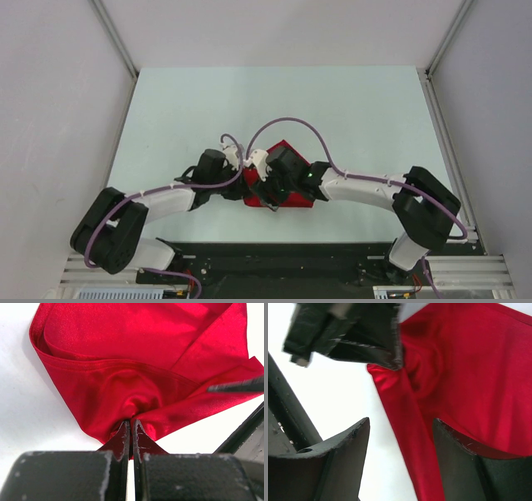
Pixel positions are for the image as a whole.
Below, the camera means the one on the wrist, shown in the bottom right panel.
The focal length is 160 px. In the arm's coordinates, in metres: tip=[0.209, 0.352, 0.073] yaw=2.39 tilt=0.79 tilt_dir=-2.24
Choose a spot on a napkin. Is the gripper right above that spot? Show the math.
Napkin: at (474, 385)
Where the gripper would land: (402, 412)
Gap right in the image ≈ 0.087 m
Gap up in the image ≈ 0.032 m
Image right, in the arm's axes = (cos(yaw), sin(yaw)) = (cos(2.39), sin(2.39)) = (-0.731, 0.683)
Image up, in the arm's axes = (-sin(yaw), cos(yaw)) = (-0.683, -0.731)
Move = gap right × image right + gap up × image up = 0.087 × (-0.731, 0.683) + 0.032 × (-0.683, -0.731) = (-0.085, 0.036) m
Goal = tip + move = (0.209, 0.352) + (-0.085, 0.036) = (0.124, 0.388) m
Distance to move = √((-0.085)² + 0.036²) = 0.092 m
Lined up (within 0.02 m)? 0.092 ≥ 0.02, so no
